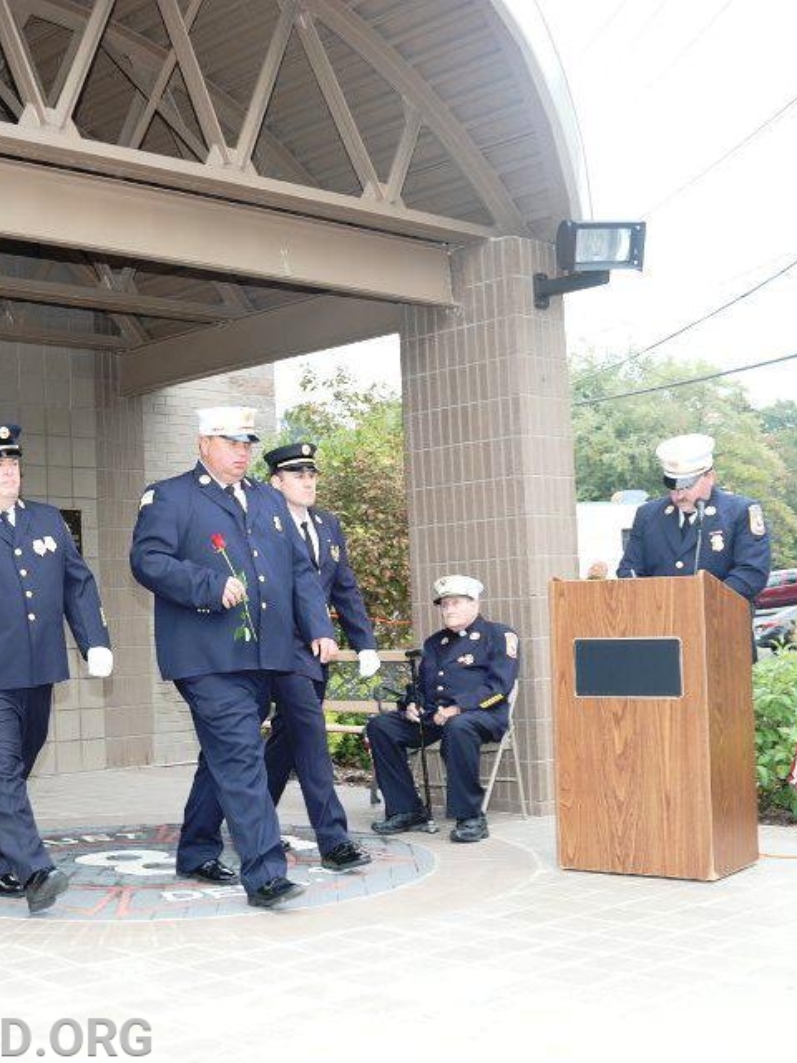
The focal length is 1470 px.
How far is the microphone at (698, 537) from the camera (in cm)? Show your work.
Edge pixels: (698, 503), (696, 574)
Physical span across the view ≈ 31.2 cm
Span in the image = sqrt((698 - 696)^2 + (574 - 503)^2) = 71 px
Distance = focal length * physical span / span in the image = 1470 * 31.2 / 71 = 646.0 cm
